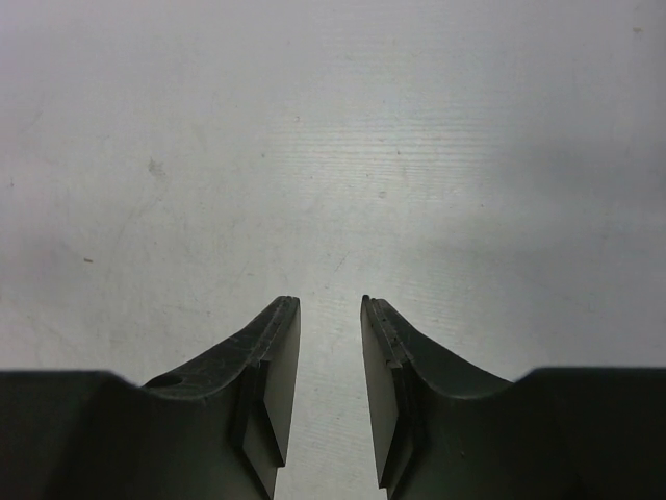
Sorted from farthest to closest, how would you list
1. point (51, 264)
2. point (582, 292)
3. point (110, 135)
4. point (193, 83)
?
point (51, 264) > point (110, 135) > point (193, 83) > point (582, 292)

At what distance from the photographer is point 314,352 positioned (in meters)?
0.329

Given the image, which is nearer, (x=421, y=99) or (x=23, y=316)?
(x=421, y=99)

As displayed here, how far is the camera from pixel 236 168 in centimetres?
32.6

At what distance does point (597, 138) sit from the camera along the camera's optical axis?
0.238 meters

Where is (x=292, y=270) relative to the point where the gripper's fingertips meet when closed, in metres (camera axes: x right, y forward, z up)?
(-0.027, 0.174, 0.002)

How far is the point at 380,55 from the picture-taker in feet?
0.898

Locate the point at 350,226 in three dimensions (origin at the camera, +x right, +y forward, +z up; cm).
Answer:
(1.4, 30.1, 1.6)

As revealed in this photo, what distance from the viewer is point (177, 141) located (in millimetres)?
341

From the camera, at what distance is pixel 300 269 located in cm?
32.1

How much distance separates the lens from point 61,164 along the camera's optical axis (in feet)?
1.284

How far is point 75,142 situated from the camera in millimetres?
381

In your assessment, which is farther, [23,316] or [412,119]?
[23,316]

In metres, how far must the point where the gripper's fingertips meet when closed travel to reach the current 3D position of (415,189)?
0.156

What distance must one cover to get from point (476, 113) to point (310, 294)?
174 millimetres

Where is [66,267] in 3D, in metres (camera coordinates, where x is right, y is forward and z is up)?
(-0.270, 0.413, -0.019)

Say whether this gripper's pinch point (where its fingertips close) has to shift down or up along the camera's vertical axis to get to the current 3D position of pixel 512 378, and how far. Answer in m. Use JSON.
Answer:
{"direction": "down", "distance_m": 0.070}

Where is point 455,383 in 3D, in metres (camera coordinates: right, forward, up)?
(0.021, 0.069, -0.023)

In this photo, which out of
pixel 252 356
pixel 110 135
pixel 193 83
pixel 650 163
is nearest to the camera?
pixel 252 356

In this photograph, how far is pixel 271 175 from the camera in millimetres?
317

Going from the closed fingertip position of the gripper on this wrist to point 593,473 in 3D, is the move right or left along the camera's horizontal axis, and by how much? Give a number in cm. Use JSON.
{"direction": "right", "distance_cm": 2.1}

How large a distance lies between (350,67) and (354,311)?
176 millimetres

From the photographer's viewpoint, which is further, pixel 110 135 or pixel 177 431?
pixel 110 135

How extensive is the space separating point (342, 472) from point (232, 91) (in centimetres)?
32.0

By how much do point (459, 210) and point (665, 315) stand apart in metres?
0.134

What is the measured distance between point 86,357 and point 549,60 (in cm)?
48.2

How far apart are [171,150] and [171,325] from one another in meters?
0.157
